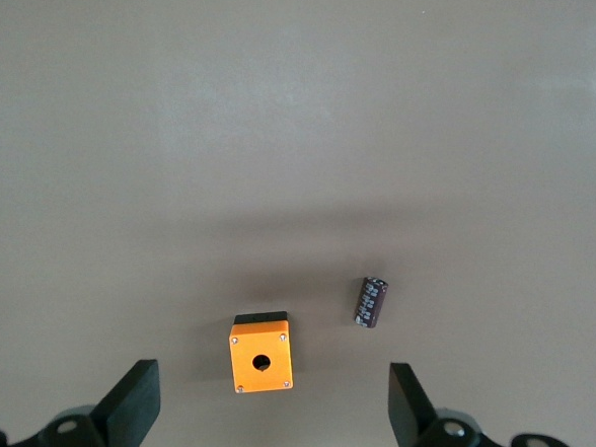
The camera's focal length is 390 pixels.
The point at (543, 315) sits 55 centimetres from the camera.
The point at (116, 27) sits 46 centimetres from the camera.
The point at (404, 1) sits 47 centimetres from the camera.
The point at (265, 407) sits 56 centimetres from the camera.
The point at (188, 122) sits 48 centimetres from the camera.
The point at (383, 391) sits 56 centimetres from the camera.
